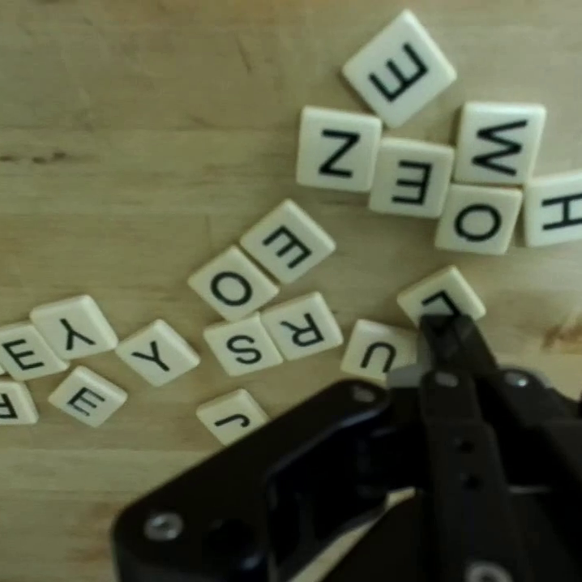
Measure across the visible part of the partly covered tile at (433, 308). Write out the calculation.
Physical size ≈ 1.9 cm
Edges: (412, 320), (471, 288)
Size in pixels = sqrt((471 - 412)^2 + (320 - 288)^2) = 67 px
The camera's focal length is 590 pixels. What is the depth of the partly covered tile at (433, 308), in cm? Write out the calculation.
Depth = focal length * physical size / size in pixels = 590 * 1.9 / 67 = 16.7 cm
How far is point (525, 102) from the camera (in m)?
0.137
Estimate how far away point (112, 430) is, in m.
0.204
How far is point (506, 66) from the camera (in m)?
0.132
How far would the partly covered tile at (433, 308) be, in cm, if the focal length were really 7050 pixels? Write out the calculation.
Depth = focal length * physical size / size in pixels = 7050 * 1.9 / 67 = 199.9 cm
